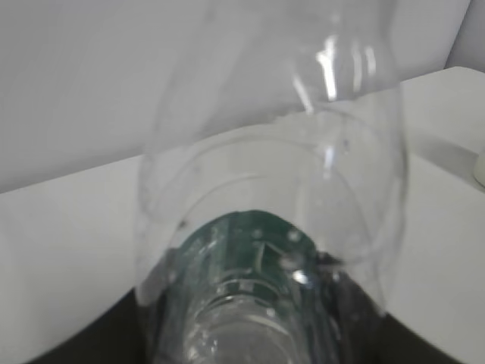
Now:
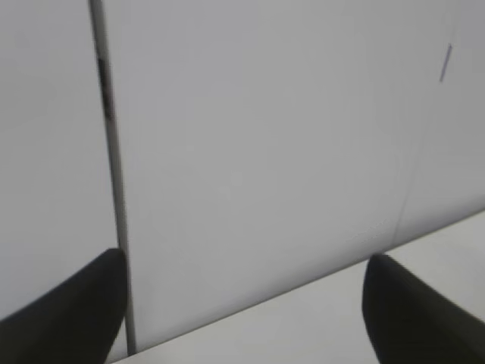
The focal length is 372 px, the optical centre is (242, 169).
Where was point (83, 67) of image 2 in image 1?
out of view
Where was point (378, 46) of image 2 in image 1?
out of view
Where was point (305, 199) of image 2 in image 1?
out of view
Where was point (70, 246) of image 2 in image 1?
out of view
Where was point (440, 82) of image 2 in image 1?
out of view
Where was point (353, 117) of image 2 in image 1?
out of view
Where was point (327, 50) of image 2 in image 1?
out of view
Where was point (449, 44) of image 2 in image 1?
out of view
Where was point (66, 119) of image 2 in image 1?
out of view
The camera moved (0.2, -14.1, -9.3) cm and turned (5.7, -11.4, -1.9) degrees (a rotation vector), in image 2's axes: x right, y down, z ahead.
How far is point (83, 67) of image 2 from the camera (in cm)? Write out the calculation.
In image 1: out of view, so can't triangulate
Depth by eye ≈ 21.2 cm
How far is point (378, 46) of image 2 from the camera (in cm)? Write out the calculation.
In image 1: out of view, so can't triangulate
Depth by eye ≈ 33.8 cm
